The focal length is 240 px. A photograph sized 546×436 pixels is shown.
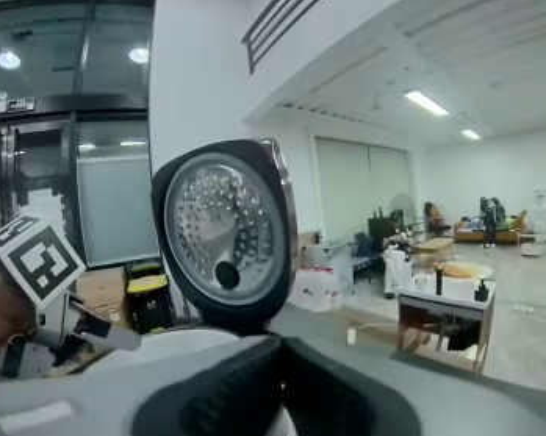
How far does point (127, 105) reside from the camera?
8.289ft

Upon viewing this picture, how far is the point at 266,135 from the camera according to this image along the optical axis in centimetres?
326.2

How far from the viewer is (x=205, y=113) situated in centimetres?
281.6

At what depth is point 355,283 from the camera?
3726 mm

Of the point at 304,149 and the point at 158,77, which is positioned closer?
the point at 158,77

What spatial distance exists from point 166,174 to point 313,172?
3479 mm

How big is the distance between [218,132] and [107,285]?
2178 mm

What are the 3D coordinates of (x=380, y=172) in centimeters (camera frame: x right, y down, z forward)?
(238.2, -101.8, 487.1)

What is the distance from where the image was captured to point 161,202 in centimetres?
38.2

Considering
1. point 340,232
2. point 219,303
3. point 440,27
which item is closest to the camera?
point 219,303

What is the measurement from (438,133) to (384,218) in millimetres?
3035

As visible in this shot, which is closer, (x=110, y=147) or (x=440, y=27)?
(x=440, y=27)

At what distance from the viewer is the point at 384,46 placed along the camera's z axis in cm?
189.9

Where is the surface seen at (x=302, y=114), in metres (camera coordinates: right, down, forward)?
(0.469, -1.676, 3.622)

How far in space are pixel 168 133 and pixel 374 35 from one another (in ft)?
7.70

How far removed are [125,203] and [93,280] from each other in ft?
3.22

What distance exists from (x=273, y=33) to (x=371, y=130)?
2978 mm

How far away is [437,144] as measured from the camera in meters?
5.39

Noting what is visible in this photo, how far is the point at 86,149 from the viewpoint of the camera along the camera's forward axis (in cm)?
236.6

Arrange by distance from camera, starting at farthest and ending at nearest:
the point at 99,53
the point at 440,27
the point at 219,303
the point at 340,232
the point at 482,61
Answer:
the point at 340,232 > the point at 99,53 > the point at 482,61 > the point at 440,27 > the point at 219,303

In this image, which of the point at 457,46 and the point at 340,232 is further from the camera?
the point at 340,232

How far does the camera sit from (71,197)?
225.1 centimetres

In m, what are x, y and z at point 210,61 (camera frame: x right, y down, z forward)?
(-0.862, -2.115, 2.826)
